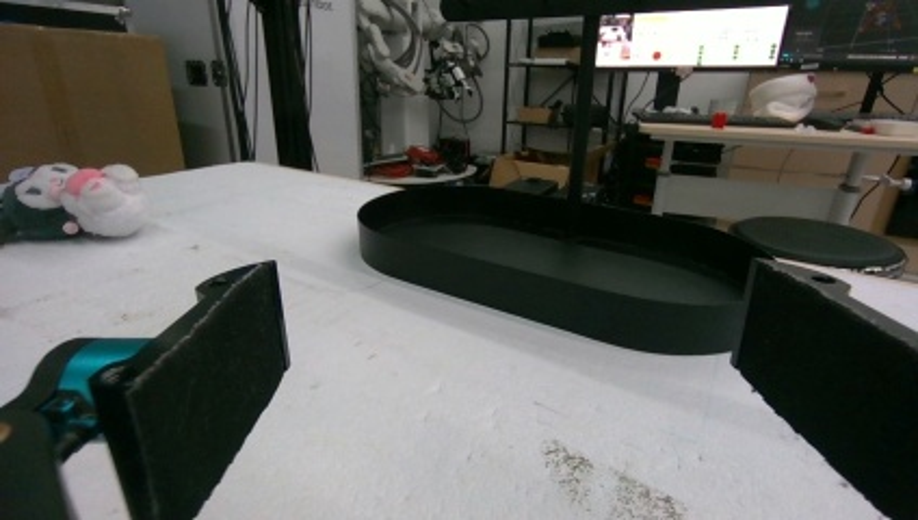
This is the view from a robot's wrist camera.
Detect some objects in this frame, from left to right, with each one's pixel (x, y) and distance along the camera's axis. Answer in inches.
- plush toy: [46, 202], 14.1 in
- cardboard box: [81, 98], 61.2 in
- white desk: [397, 399], 8.1 in
- cardboard box: [509, 167], 108.6 in
- cardboard box: [525, 113], 123.6 in
- black metal shelf: [527, 66], 118.4 in
- cardboard box: [572, 55], 115.6 in
- black oval tray: [607, 274], 13.1 in
- white desk: [711, 198], 68.1 in
- computer monitor: [748, 37], 57.1 in
- white plastic bag: [791, 98], 57.6 in
- black round stool: [828, 243], 38.5 in

